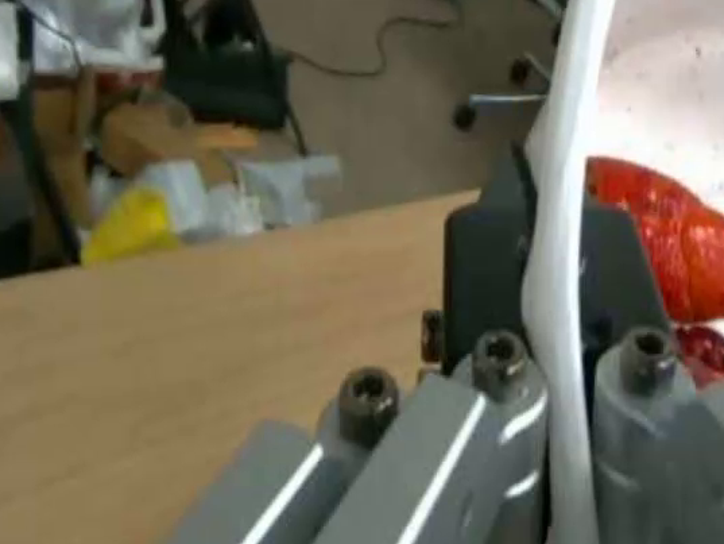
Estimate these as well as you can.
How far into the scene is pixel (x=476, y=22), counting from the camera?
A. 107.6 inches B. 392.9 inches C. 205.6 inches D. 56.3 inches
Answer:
A
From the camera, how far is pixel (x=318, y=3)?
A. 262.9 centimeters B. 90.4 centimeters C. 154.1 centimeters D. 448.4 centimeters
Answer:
A
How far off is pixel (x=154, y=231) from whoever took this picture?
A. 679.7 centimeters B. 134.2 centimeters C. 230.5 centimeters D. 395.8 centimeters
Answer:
B
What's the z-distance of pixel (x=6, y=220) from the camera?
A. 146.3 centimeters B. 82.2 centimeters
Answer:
B
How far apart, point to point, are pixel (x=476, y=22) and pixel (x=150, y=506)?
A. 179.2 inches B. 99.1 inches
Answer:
B
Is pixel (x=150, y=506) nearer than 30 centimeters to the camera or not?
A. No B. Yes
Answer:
A
